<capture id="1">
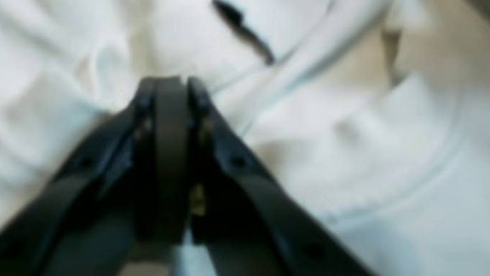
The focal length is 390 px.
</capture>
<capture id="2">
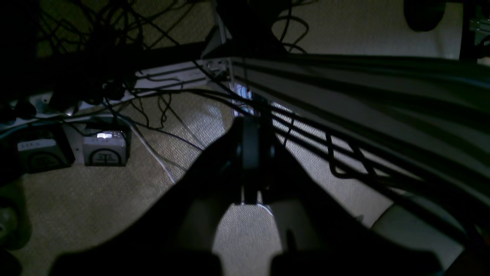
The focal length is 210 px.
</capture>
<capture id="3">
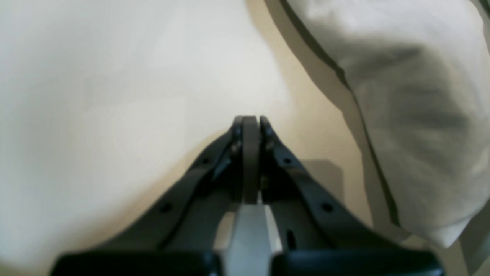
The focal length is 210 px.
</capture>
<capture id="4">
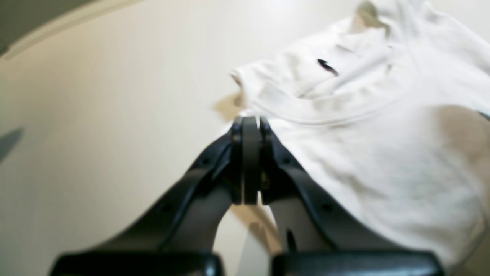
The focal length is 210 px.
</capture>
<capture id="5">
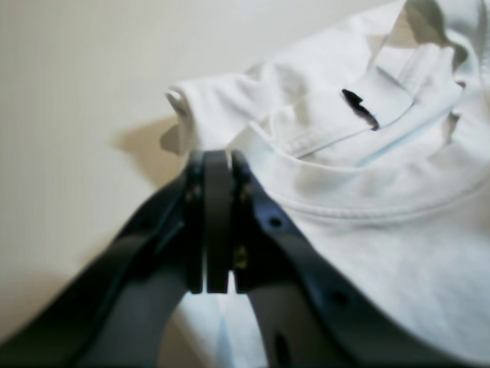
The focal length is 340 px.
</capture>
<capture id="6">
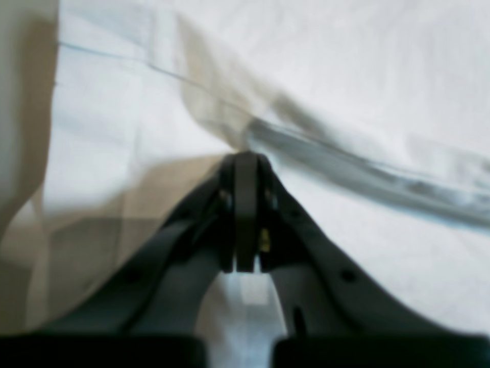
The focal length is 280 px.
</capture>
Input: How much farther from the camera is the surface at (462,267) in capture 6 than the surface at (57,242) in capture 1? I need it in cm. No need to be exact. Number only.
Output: 7
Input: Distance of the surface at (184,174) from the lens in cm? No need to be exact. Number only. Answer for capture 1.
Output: 10
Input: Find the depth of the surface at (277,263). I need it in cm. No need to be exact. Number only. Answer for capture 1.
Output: 6
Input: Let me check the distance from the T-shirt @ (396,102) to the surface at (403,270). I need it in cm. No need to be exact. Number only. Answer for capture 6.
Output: 8
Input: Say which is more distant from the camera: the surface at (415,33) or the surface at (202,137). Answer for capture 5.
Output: surface at (415,33)
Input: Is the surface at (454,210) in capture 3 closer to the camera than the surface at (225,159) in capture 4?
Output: no
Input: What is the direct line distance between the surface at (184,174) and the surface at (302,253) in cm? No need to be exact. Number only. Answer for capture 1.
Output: 4
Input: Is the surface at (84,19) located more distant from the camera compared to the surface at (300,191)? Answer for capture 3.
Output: yes
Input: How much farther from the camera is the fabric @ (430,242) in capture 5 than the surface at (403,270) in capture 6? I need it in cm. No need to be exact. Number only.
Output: 4
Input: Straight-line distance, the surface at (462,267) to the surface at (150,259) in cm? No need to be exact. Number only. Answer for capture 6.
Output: 14
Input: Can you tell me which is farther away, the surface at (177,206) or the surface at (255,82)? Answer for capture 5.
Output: surface at (255,82)
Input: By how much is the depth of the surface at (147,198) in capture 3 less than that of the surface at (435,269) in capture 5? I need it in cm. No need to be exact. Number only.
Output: 4
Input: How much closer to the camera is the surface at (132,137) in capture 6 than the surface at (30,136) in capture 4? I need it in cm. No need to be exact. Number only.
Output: 19
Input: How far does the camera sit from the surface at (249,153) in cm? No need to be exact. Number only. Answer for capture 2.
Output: 10
